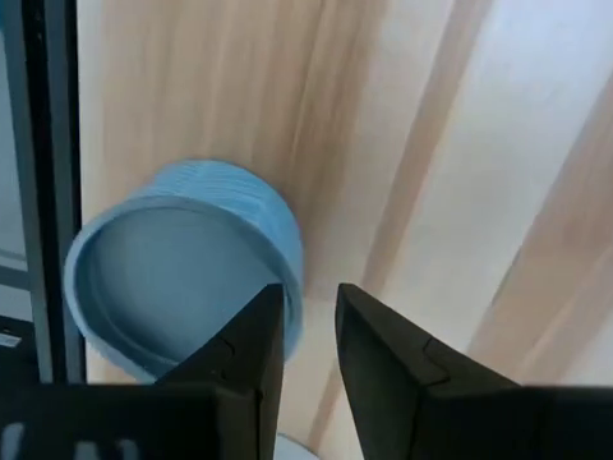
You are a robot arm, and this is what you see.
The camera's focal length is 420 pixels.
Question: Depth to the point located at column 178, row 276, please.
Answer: 118 mm from the camera.

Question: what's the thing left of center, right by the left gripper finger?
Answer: It's a light blue round container, like a cup or bowl.

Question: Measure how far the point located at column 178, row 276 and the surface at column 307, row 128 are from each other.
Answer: That's roughly 58 mm.

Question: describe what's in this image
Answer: A black two-finger gripper is over a striped wooden surface next to a light blue cup-like container, with a dark frame along the left edge.

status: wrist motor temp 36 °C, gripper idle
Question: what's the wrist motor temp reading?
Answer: 36 °C

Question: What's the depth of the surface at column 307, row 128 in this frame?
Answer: The surface at column 307, row 128 sits about 122 mm away.

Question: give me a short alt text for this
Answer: Wrist view of a black gripper beside a blue cup-like container on a wooden surface.

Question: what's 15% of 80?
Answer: 15% of 80 is 12.

